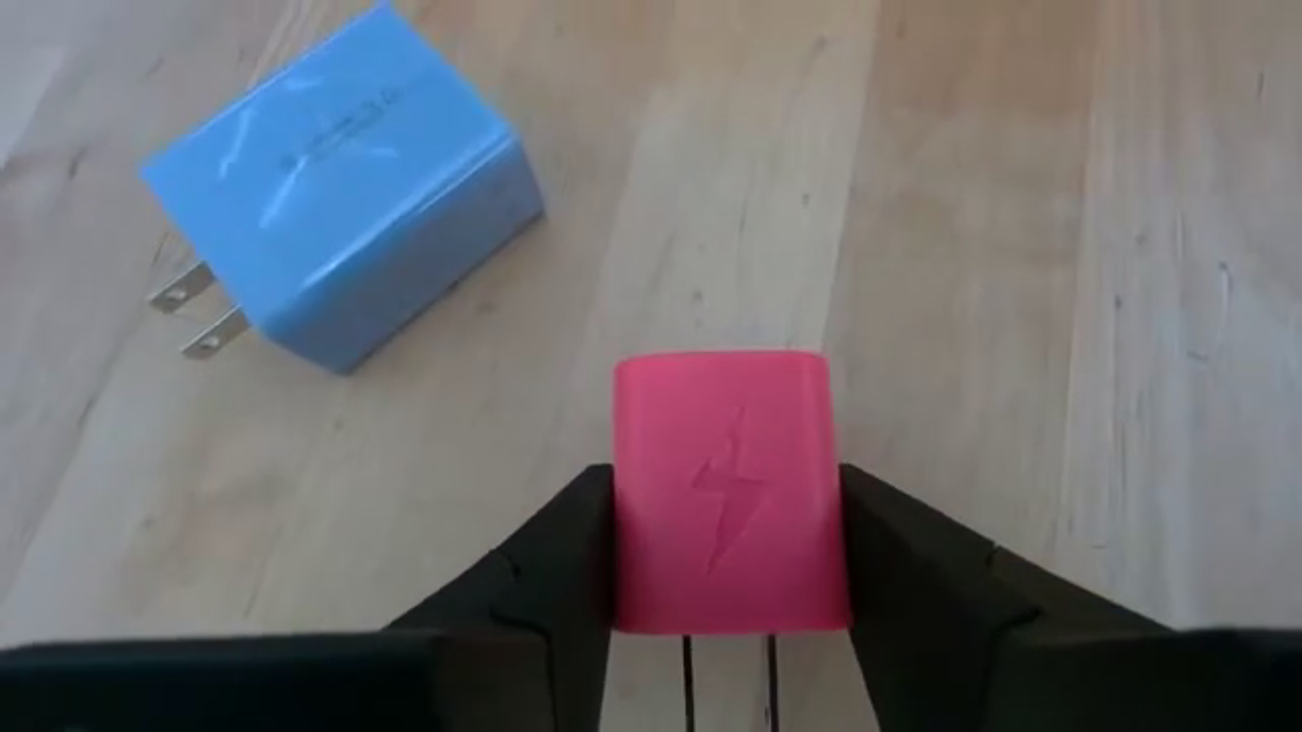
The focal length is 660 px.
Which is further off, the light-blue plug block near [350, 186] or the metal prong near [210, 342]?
The metal prong is the more distant one.

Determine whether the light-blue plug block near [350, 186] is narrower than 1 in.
No

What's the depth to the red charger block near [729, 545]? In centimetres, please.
Close to 9.0 cm.

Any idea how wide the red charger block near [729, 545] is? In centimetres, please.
Around 3.2 cm, I'd say.

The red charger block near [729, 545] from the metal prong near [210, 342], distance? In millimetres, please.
About 114 mm apart.

